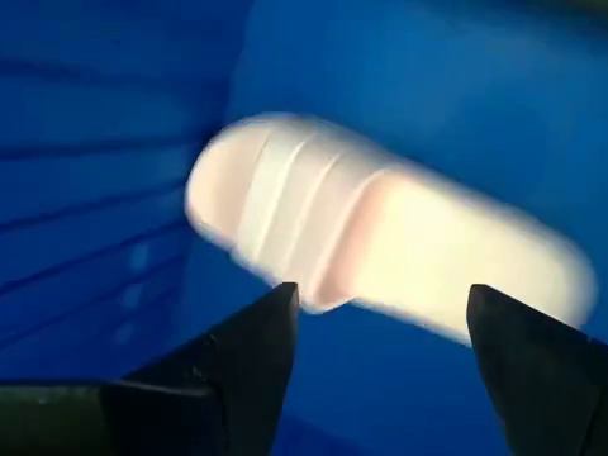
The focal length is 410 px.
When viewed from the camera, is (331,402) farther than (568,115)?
Yes

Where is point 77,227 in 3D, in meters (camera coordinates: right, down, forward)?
(-0.108, 0.000, 0.209)

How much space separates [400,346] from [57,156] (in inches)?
9.08

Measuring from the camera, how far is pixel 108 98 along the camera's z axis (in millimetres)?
191

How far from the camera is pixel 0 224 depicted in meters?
0.171

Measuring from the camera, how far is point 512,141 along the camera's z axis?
8.83 inches

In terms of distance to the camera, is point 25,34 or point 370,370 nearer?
point 25,34

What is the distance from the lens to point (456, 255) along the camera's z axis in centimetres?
23.1

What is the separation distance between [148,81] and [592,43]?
227 mm

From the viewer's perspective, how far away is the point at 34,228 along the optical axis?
187 millimetres

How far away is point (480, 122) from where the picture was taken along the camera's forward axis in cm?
22.8

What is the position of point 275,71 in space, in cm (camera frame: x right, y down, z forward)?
(-1.7, -9.8, 26.1)

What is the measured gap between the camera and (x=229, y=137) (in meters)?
0.268

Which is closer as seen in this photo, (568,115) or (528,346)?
(528,346)

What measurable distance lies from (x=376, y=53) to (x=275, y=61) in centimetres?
6.4

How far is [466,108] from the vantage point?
0.229m

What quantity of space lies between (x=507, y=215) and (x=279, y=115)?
15.6 cm

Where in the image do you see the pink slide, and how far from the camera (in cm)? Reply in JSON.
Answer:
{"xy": [381, 255], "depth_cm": 24.3}
